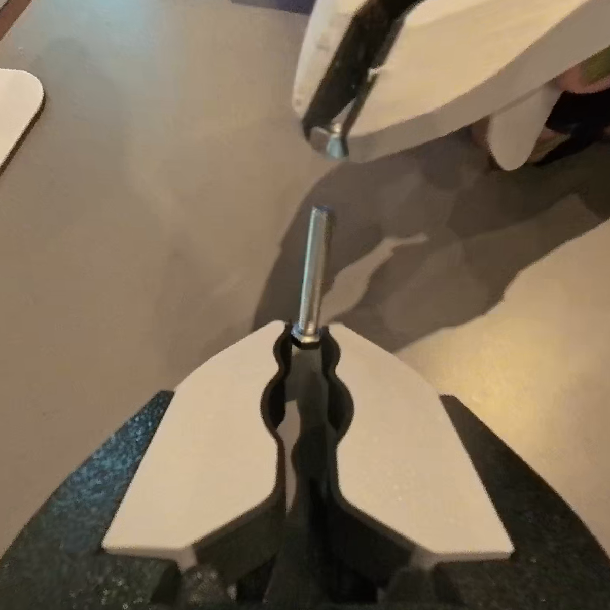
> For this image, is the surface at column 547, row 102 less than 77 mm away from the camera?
no
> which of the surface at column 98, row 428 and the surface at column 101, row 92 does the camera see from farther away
It would be the surface at column 101, row 92.
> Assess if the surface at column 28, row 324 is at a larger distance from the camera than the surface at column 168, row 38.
no
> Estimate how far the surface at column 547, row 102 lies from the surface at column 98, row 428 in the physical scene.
The distance is about 178 mm.
